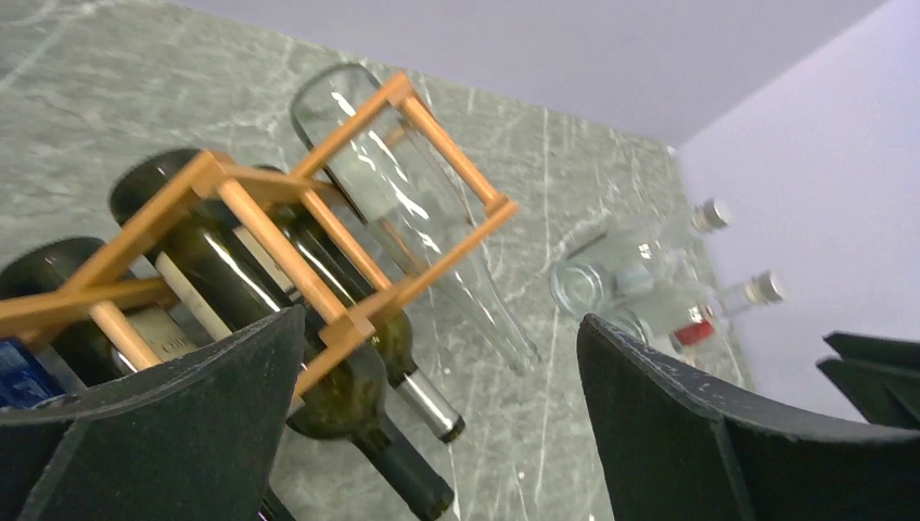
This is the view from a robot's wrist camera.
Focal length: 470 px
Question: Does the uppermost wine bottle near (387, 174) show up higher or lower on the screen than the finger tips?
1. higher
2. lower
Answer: 1.

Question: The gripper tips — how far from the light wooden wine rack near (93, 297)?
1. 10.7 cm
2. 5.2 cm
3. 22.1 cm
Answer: 3.

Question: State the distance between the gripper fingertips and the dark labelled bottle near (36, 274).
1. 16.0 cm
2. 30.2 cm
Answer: 2.

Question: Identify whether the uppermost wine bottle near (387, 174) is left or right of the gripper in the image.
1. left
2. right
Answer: 1.

